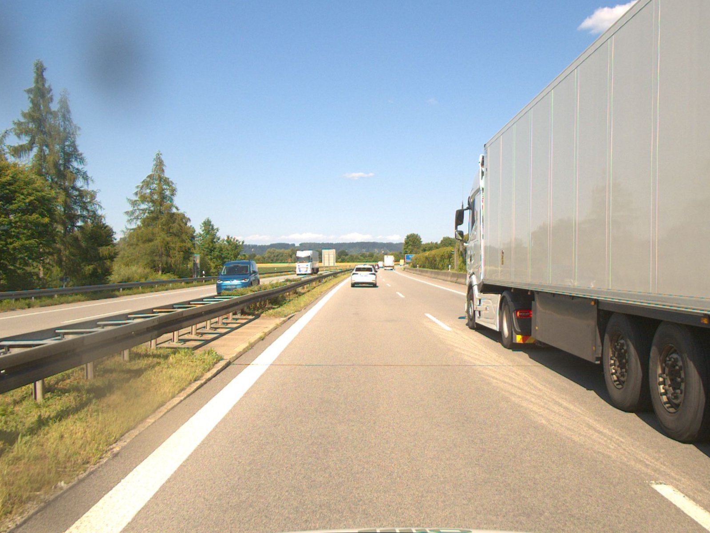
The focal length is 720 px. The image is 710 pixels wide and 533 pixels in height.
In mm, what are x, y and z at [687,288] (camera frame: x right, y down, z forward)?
(2800, 173, 5958)

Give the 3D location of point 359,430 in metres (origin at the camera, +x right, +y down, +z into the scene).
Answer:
(0.04, 1.43, 6.56)

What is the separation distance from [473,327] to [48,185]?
95.7ft

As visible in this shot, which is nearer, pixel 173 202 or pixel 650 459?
pixel 650 459

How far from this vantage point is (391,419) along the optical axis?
7056 millimetres

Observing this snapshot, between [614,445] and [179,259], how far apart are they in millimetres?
65039

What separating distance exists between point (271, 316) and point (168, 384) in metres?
10.7

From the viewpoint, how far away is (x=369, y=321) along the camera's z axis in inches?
741

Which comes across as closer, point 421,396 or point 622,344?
point 622,344

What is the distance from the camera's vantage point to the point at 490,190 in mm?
14979

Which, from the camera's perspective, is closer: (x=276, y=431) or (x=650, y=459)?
(x=650, y=459)

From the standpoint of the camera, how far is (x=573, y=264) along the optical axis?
913cm

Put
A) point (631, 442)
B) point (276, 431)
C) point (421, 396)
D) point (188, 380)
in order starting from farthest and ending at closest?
point (188, 380)
point (421, 396)
point (276, 431)
point (631, 442)

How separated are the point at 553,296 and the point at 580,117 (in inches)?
149

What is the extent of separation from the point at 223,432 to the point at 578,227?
505cm

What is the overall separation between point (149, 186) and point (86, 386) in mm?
65228

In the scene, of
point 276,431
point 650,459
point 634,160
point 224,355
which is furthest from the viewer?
point 224,355

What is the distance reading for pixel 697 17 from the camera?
5831 millimetres

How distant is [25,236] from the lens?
35.7 meters

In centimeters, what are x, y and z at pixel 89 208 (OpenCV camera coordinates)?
(-1767, -372, 4828)

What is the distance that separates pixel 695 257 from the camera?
19.1 ft

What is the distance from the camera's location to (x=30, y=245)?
3640cm

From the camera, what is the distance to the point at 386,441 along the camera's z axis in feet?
20.3
